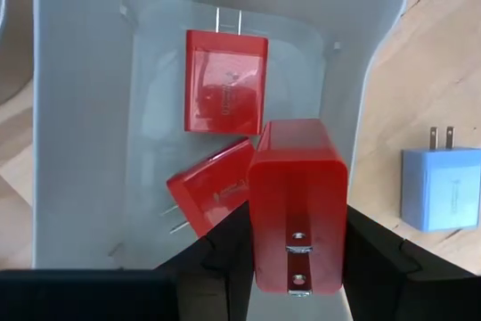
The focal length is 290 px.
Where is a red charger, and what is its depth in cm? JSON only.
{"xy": [208, 187], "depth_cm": 16.4}
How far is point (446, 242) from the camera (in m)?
0.228
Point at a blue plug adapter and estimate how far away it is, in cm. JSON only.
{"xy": [443, 172], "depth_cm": 19.0}
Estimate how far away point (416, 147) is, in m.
0.213
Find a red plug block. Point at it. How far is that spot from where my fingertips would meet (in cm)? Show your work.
Where the fingertips would meet: pixel (293, 213), depth ≈ 11.0 cm
Red plug block: pixel (297, 168), depth ≈ 7.4 cm
Ahead = object depth - fingertip depth = 7.4 - 11.0 = -3.6 cm
Right of the fingertips ≈ -0.2 cm
Down from the fingertips ≈ -1.8 cm
Straight-line distance = √(ahead² + right² + down²) = √((-3.6)² + (-0.2)² + (-1.8)²) = 4.0 cm
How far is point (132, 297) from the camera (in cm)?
3.6
